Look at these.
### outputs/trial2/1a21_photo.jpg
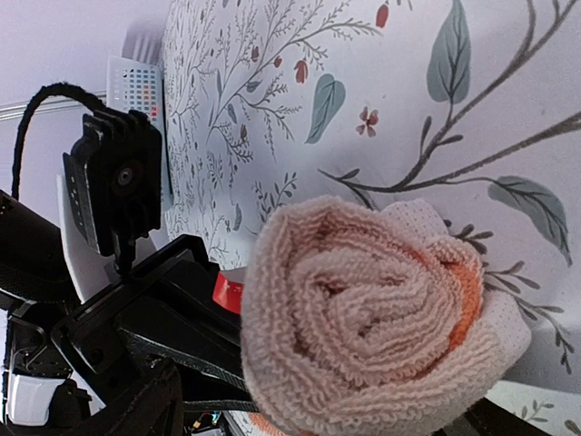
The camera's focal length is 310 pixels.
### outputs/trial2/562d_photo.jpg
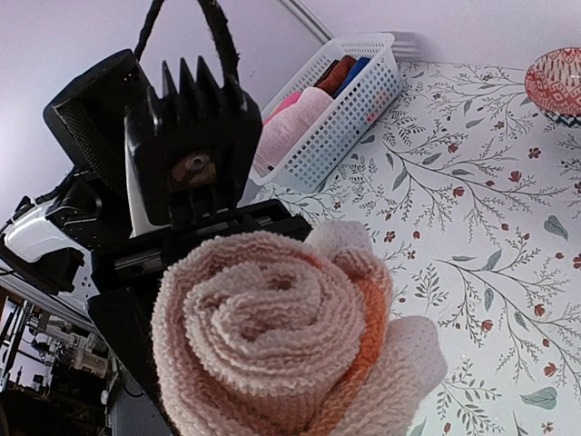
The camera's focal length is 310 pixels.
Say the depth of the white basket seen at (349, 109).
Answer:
Roughly 47.6 cm.
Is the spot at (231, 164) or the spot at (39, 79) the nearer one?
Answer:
the spot at (231, 164)
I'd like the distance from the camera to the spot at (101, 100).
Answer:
The camera is 13.3 cm from the spot at (101, 100).
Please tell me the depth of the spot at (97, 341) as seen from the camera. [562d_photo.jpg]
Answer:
I'd say 112.6 cm.
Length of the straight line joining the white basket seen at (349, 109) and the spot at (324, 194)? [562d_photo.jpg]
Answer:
It's about 15.2 cm.
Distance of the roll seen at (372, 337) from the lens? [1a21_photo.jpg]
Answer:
6.2 cm.
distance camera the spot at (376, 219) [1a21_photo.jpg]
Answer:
7.8 cm.
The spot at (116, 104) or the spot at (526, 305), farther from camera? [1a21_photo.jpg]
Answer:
Farther: the spot at (116, 104)
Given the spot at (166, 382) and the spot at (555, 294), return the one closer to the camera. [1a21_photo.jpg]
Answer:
The spot at (555, 294), I think.
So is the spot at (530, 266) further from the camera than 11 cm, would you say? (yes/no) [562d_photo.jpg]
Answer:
Yes.
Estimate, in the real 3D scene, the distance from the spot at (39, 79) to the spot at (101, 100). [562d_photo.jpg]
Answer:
It comes to 61.2 cm.
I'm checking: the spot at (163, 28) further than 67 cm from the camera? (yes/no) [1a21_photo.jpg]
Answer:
No.
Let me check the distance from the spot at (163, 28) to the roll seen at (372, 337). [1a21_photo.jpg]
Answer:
About 63.3 cm, straight-line.
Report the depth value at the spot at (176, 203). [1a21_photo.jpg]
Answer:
49.9 cm or so.
